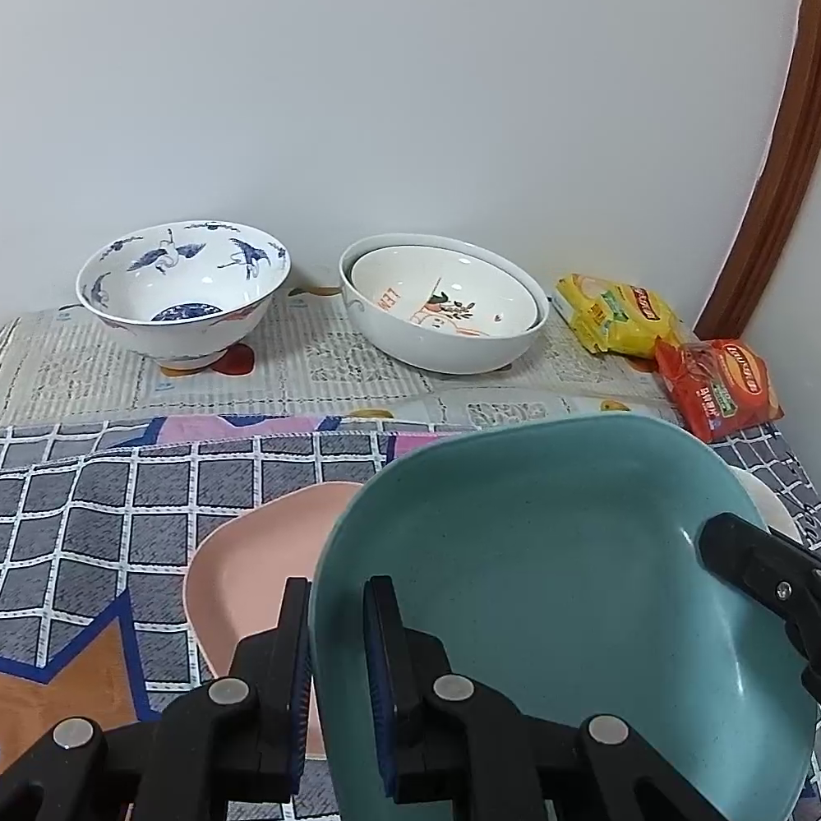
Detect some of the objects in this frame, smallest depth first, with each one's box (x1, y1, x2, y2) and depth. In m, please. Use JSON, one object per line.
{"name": "pink plate", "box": [182, 482, 361, 756], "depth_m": 0.276}
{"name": "white bowl", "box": [339, 234, 550, 375], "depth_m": 0.386}
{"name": "red snack bag", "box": [655, 339, 783, 443], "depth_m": 0.405}
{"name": "blue and white bowl", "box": [76, 220, 290, 369], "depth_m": 0.452}
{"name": "yellow snack bag", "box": [550, 274, 680, 358], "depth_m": 0.465}
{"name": "white bowl", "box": [349, 245, 538, 337], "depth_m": 0.503}

